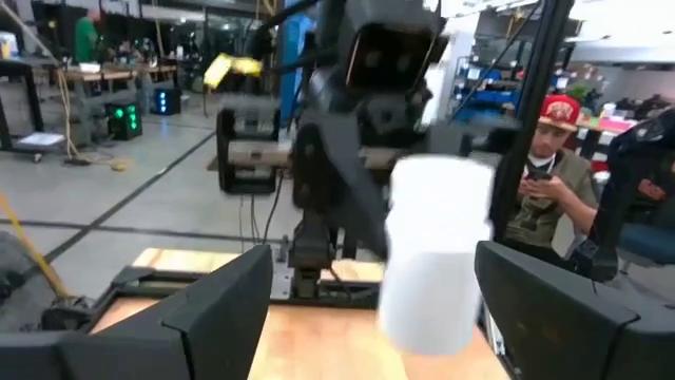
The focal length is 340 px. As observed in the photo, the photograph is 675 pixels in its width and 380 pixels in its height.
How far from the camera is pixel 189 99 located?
18.018 feet

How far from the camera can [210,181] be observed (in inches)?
143.10

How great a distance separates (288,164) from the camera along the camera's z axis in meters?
0.20

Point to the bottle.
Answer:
(435, 253)

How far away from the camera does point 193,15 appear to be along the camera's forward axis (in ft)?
15.09

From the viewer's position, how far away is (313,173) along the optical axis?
185mm

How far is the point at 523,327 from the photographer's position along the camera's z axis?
0.273 feet

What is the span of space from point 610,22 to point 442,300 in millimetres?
5443

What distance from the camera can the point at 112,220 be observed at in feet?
8.62

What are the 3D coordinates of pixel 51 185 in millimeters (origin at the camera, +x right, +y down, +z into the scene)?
(-2591, -74, 3024)

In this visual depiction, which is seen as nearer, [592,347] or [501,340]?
[592,347]

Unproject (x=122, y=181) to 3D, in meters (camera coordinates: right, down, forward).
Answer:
(-2.135, -0.122, 3.324)

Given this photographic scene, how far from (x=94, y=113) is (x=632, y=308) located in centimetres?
527.3

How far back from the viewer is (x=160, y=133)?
5.07m

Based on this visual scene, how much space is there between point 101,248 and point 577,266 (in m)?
2.61

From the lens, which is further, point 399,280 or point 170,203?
point 170,203

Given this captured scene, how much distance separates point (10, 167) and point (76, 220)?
1.50 meters

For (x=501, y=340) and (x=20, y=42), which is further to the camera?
(x=20, y=42)
